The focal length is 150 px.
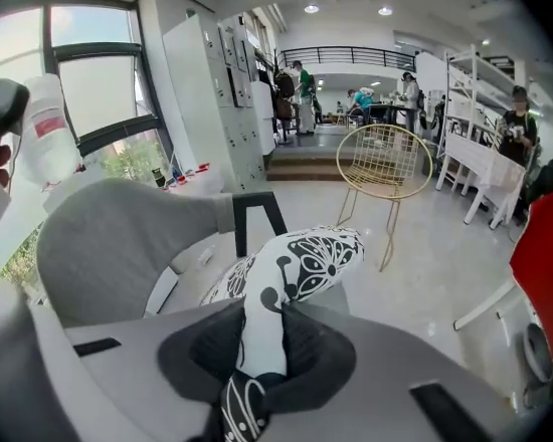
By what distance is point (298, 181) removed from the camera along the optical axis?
1938 millimetres

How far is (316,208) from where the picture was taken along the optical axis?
1.41m

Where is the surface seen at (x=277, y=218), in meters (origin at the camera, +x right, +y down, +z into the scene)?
(0.001, -0.007, 0.408)

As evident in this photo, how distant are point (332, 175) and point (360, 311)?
1.55m

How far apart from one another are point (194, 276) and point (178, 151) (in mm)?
1290

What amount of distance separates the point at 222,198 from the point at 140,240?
226 mm

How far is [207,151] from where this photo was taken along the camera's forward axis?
1.28 meters

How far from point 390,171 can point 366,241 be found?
1356 millimetres

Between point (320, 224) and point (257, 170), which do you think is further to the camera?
point (257, 170)

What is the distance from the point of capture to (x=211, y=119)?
3.569 ft

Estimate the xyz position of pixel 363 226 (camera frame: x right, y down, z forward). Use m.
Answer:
(0.698, 0.042, 1.141)

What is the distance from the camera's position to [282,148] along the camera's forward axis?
7.845 ft

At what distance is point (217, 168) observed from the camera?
4.489ft

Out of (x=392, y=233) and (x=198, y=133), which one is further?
(x=198, y=133)

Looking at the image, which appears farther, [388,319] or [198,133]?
[198,133]

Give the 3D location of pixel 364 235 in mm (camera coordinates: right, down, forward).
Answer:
(661, 107, 1063)

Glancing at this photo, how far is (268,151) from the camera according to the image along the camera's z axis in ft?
7.14

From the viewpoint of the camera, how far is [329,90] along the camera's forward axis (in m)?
5.32

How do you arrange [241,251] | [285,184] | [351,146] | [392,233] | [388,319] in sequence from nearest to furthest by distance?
[241,251], [388,319], [392,233], [285,184], [351,146]

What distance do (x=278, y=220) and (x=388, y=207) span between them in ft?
4.58

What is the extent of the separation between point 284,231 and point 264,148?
6.392 ft

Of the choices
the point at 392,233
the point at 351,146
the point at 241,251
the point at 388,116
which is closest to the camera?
the point at 241,251

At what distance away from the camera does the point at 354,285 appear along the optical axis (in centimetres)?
77.3
